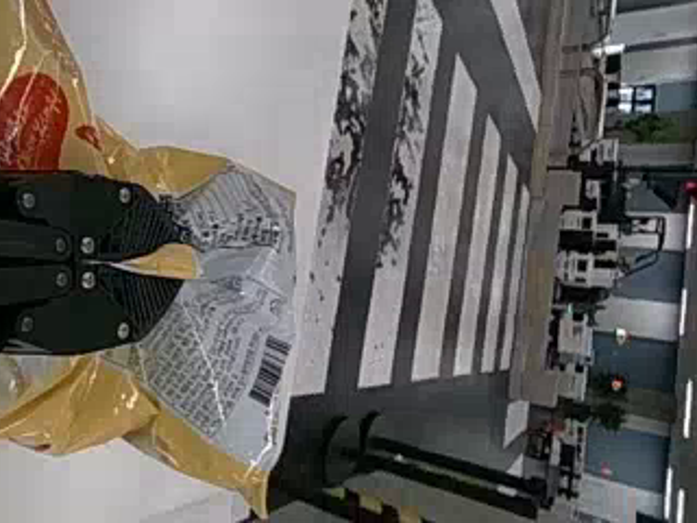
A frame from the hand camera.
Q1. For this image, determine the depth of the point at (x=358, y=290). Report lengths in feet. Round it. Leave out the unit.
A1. 8

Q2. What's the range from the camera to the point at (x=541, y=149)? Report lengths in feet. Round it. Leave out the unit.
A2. 20

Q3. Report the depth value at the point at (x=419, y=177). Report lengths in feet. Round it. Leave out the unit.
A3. 9

